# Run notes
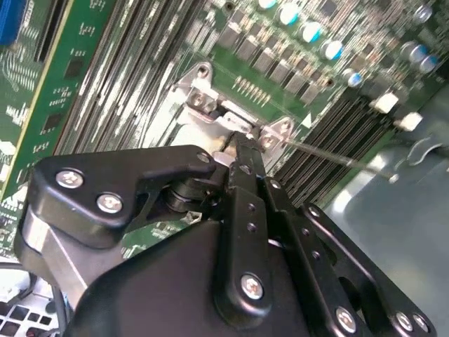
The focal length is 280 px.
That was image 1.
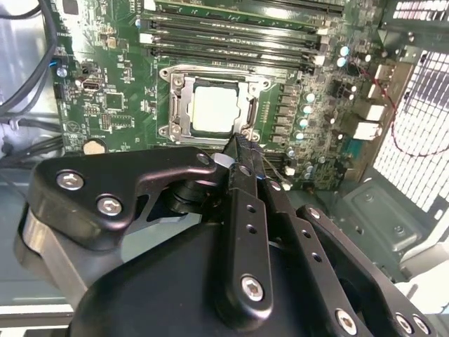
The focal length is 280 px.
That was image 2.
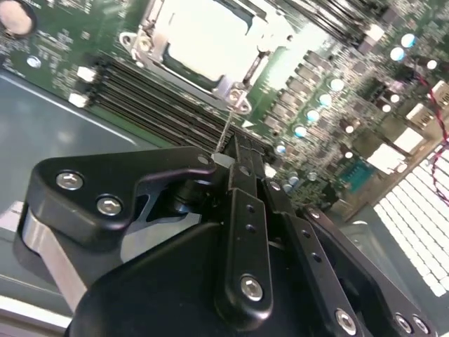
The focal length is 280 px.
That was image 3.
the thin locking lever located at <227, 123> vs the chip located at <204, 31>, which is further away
My answer is the thin locking lever.
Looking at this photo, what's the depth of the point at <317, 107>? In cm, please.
20.7 centimeters.
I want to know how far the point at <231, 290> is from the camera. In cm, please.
Around 6.0 centimeters.
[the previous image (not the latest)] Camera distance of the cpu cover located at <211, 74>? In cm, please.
Roughly 25.1 centimeters from the viewpoint.
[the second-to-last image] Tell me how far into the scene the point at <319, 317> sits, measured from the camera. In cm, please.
Roughly 6.3 centimeters from the viewpoint.
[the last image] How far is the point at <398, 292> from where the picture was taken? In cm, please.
Its depth is about 8.9 centimeters.
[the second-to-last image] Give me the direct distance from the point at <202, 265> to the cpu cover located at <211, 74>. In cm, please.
~21.0 centimeters
